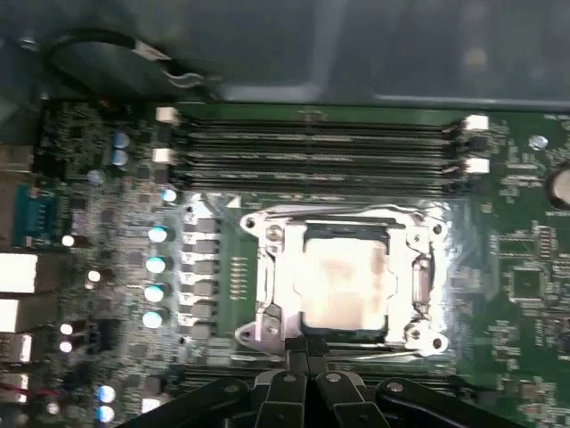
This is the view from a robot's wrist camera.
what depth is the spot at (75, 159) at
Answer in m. 0.189 metres
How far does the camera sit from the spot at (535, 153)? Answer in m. 0.184 metres
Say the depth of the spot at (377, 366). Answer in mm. 175 millimetres
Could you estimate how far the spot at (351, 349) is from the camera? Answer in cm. 17.3 centimetres
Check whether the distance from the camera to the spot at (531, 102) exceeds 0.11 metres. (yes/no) Yes
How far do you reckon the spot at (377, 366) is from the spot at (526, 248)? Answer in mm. 98 millimetres
